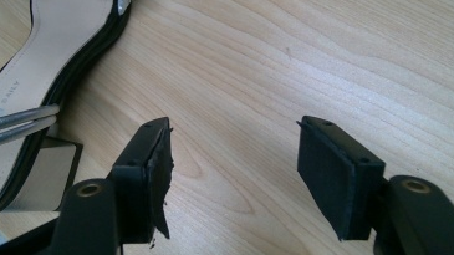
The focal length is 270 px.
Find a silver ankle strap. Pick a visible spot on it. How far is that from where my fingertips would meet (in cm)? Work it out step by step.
Where the fingertips would meet: at (234, 137), depth ≈ 11.2 cm
Silver ankle strap: at (26, 122), depth ≈ 13.7 cm
Forward = object depth - fingertip depth = 13.7 - 11.2 = 2.5 cm
Right of the fingertips ≈ -10.4 cm
Down from the fingertips ≈ -0.6 cm
Straight-line distance = √(forward² + right² + down²) = √(2.5² + (-10.4)² + (-0.6)²) = 10.7 cm
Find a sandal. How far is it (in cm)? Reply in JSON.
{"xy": [13, 164], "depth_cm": 14.4}
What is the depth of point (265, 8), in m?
0.193
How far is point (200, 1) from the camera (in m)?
0.203
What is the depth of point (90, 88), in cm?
20.3
